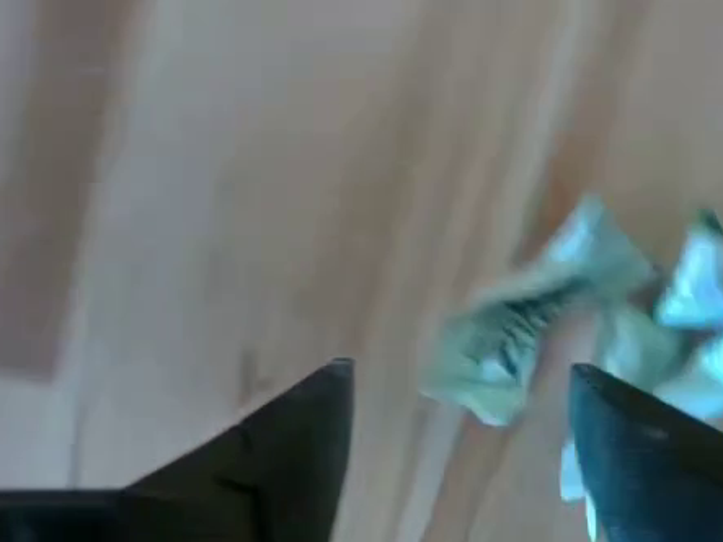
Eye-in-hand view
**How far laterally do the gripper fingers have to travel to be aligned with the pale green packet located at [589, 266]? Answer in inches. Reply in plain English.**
1.1 inches to the right, more or less.

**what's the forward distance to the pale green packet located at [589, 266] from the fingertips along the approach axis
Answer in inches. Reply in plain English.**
0.8 inches along the approach axis.

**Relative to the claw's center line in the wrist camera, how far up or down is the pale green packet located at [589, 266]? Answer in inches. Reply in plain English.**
0.8 inches up relative to the gripper axis.

